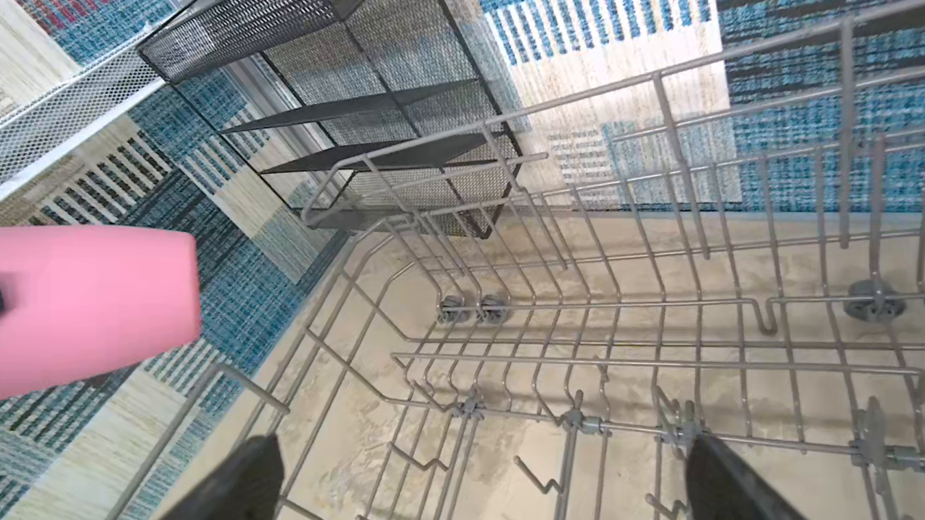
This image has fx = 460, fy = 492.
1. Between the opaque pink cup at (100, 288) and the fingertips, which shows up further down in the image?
The fingertips.
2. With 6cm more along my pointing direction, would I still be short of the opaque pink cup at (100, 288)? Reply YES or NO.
YES.
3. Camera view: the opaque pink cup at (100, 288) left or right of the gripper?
Left.
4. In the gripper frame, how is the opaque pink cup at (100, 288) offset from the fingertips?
Left by 18.4cm, down by 4.8cm, forward by 12.4cm.
